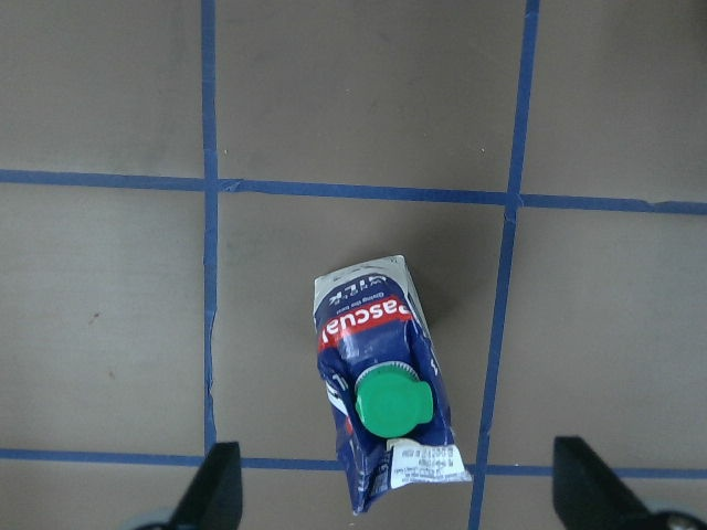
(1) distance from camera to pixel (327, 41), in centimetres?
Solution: I'd say 37.9 centimetres.
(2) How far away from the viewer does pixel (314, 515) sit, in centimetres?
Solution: That's 46.3 centimetres.
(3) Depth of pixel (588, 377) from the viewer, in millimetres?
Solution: Looks like 441 millimetres.
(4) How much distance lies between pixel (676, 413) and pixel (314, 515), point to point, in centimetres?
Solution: Roughly 33.6 centimetres.
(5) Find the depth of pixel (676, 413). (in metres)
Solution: The camera is 0.450 metres from pixel (676, 413).
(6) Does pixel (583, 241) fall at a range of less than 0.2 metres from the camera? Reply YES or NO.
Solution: NO
